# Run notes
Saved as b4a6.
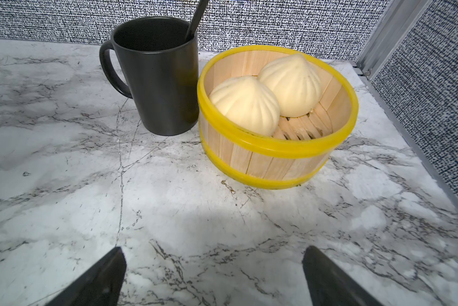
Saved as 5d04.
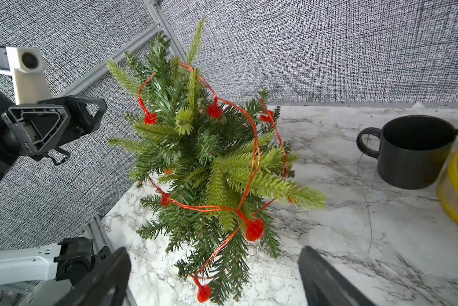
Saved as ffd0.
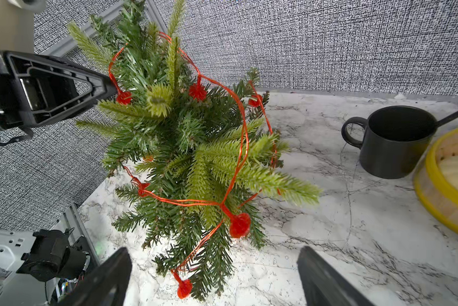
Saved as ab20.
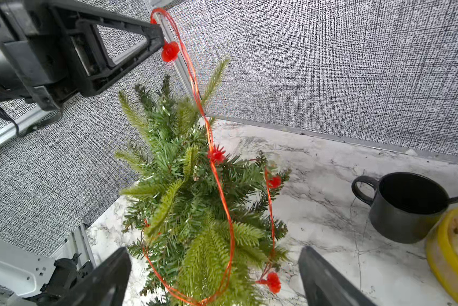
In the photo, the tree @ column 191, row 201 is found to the left of the gripper.
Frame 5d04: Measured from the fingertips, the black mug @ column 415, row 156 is 369 mm away.
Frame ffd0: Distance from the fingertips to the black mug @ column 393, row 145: 346 mm.
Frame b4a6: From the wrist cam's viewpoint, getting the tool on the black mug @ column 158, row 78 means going up.
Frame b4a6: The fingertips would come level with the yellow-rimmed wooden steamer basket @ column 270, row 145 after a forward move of 72 mm.
